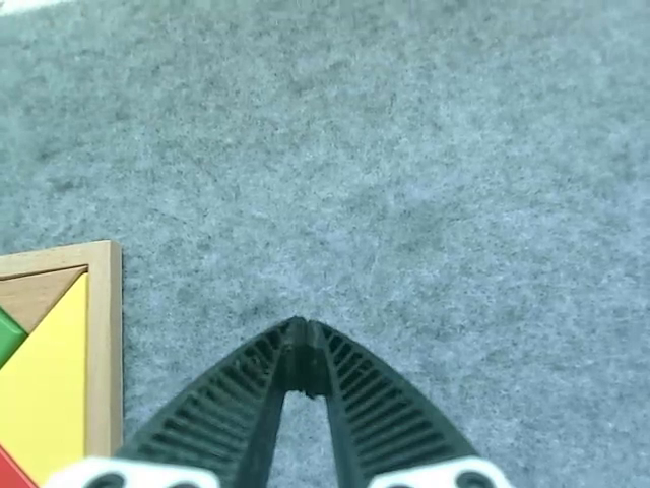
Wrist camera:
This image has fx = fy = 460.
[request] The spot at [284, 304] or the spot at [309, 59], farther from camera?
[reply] The spot at [309, 59] is the more distant one.
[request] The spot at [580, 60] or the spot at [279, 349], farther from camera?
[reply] The spot at [580, 60] is the more distant one.
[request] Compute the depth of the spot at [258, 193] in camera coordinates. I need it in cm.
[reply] 19.8cm or so.
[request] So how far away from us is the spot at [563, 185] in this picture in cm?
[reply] The depth is 18.3cm.
